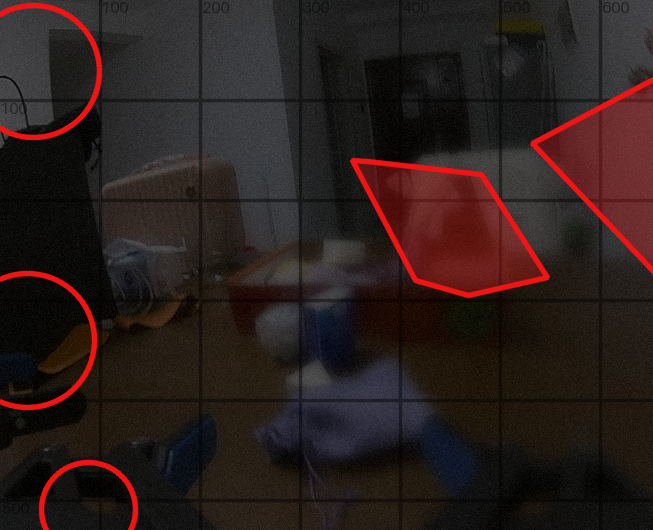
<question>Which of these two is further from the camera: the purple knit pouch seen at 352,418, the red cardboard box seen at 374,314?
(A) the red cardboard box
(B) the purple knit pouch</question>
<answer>(A) the red cardboard box</answer>
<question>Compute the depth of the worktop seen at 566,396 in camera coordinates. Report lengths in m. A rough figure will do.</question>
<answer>0.3 metres</answer>
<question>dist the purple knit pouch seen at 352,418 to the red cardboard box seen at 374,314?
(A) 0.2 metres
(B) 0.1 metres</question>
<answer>(A) 0.2 metres</answer>
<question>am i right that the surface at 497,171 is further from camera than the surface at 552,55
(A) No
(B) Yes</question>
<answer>(A) No</answer>
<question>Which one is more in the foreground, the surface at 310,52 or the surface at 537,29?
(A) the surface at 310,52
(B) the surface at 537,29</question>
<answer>(B) the surface at 537,29</answer>
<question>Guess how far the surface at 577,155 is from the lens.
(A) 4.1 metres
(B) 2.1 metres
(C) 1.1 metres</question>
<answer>(B) 2.1 metres</answer>
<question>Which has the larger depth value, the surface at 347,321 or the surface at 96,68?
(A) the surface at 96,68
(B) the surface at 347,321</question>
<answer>(A) the surface at 96,68</answer>
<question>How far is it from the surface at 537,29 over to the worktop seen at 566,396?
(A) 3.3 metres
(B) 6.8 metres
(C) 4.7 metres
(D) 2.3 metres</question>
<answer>(A) 3.3 metres</answer>
